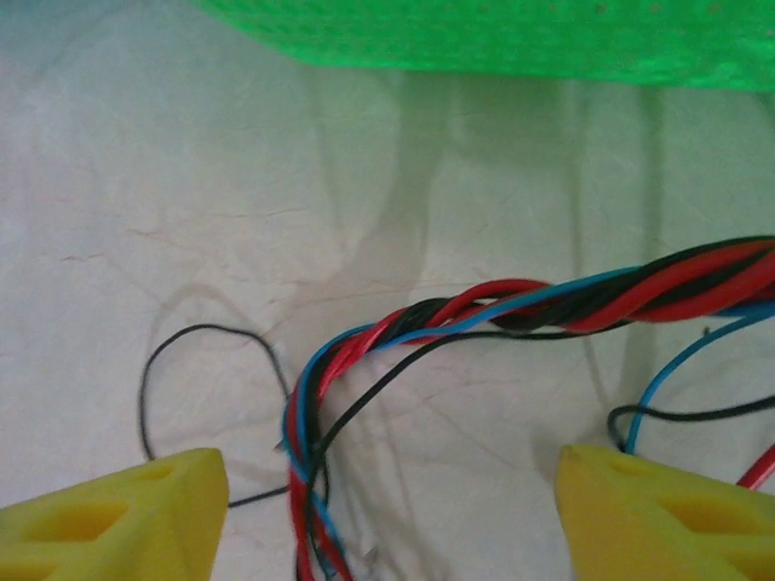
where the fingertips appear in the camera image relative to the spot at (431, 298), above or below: below
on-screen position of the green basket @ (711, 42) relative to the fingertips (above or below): above
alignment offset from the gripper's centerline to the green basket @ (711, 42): right by 0.058 m / up by 0.075 m
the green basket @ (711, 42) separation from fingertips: 0.100 m
